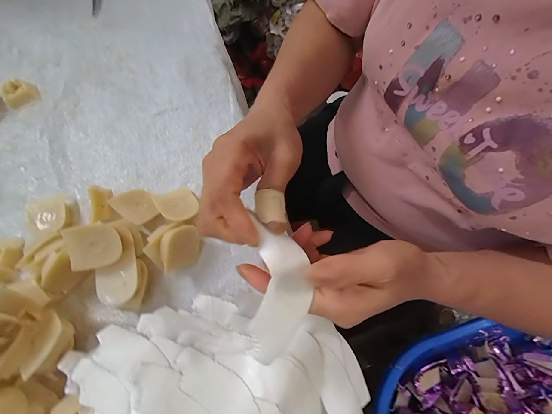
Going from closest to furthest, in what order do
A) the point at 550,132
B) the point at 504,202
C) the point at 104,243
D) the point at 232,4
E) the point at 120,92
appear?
the point at 550,132 → the point at 504,202 → the point at 104,243 → the point at 120,92 → the point at 232,4

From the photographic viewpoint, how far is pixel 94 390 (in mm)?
195

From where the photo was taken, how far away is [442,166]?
21.1 centimetres

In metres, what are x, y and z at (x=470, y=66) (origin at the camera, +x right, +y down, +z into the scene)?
(0.127, -0.092, 0.173)

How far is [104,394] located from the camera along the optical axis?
0.638ft

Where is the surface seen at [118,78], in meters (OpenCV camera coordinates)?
(-0.216, -0.175, 0.361)

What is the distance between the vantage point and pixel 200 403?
20.2 cm

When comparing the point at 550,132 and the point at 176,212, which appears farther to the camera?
the point at 176,212

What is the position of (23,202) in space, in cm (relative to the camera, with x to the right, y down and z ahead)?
(-29.4, -0.6, 30.7)

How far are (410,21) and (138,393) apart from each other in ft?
1.105

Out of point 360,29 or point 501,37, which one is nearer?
point 501,37

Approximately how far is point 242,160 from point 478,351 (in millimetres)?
448

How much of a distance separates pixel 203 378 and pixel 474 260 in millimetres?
241

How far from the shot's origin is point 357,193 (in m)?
0.371

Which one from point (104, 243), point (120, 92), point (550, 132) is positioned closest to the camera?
point (550, 132)

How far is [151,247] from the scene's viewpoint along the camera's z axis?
9.83 inches

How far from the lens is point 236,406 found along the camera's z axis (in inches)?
8.09

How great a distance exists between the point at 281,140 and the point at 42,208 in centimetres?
28.4

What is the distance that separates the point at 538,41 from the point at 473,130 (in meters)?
0.054

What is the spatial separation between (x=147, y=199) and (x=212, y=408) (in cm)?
20.2

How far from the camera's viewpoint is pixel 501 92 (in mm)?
165

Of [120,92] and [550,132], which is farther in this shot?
[120,92]

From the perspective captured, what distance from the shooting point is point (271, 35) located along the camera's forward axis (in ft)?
3.544
